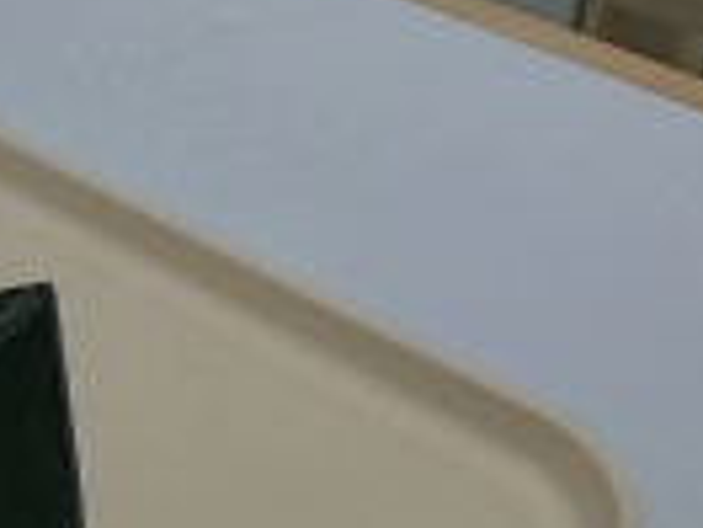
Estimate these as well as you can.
The spot at pixel (471,66) lies at roughly 43.8 cm from the camera.
The spot at pixel (2,264) lies at roughly 28.3 cm from the camera.
The spot at pixel (210,125) lies at roughly 36.6 cm from the camera.
The spot at pixel (300,18) lies at roughly 46.0 cm from the camera.
